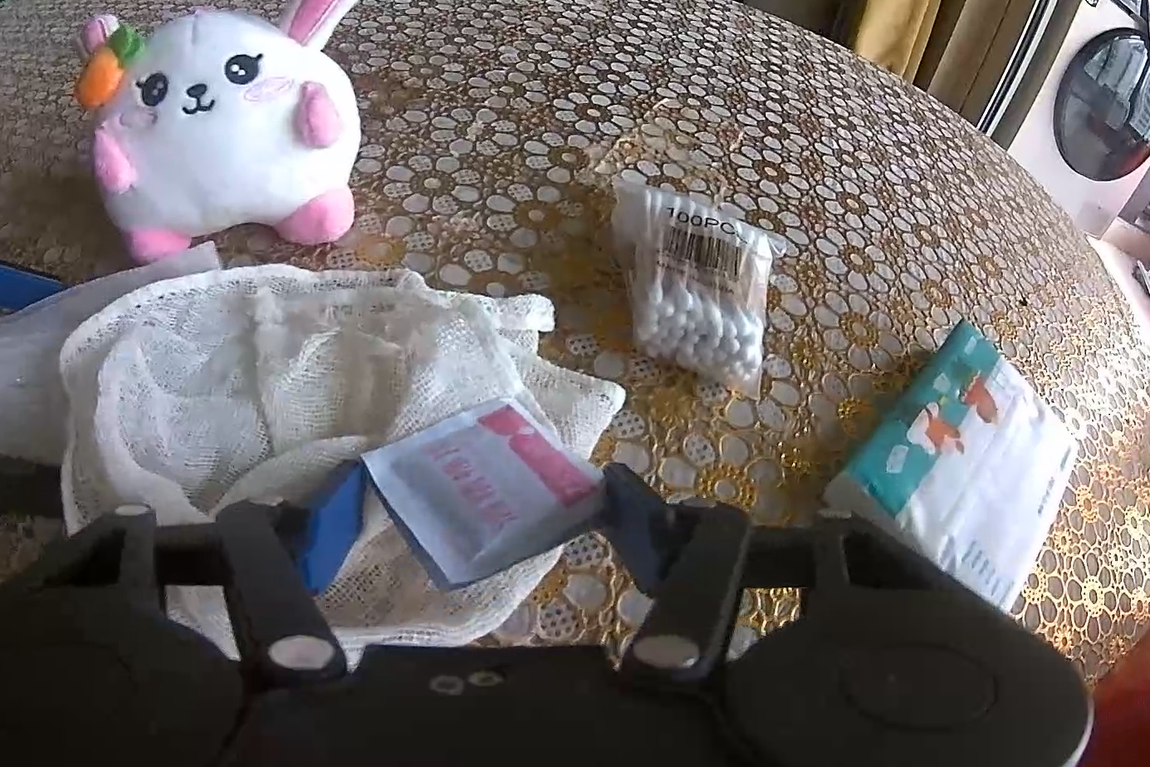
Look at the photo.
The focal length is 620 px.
To pick up the packet at pixel (483,489), how wide is it across?
1.6 inches
What's the camera depth reading for the packet at pixel (483,489)?
5.0 inches
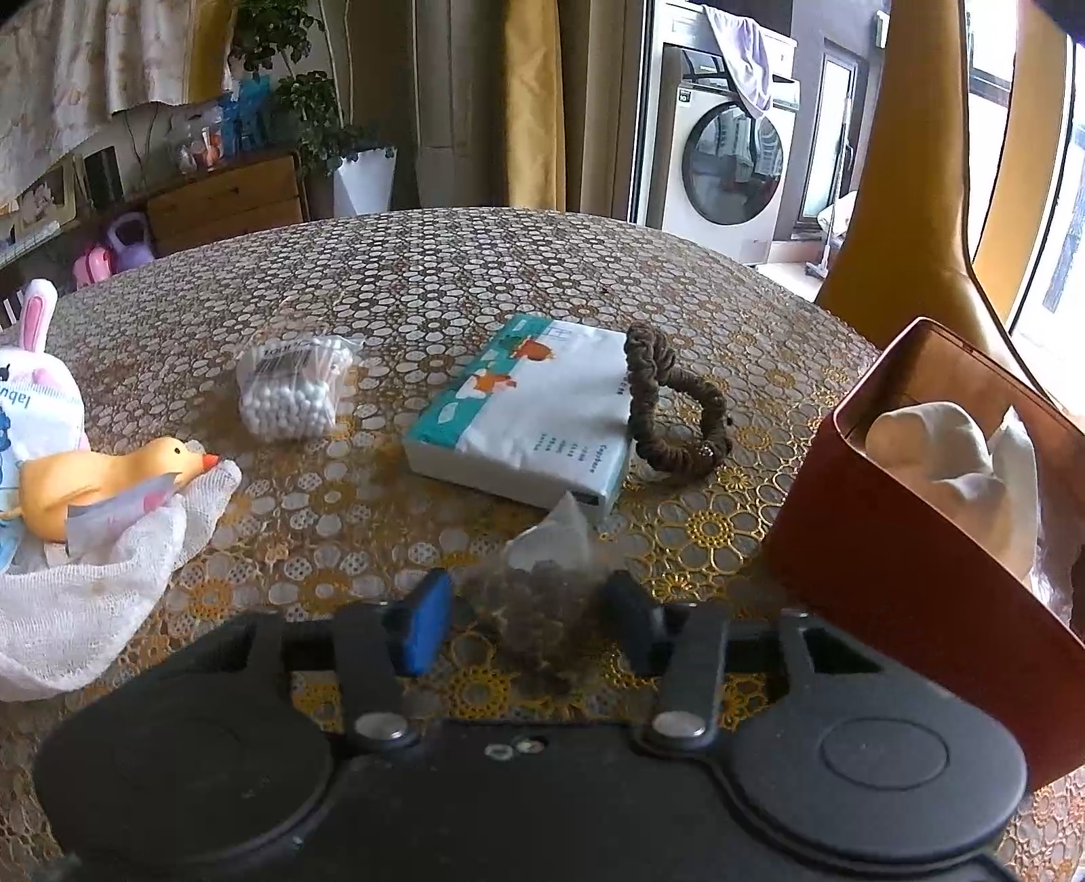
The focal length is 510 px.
To pick up the tissue pack at pixel (533,424), how wide is it across?
3.1 inches
What's the camera depth reading for the tissue pack at pixel (533,424)?
7.8 inches
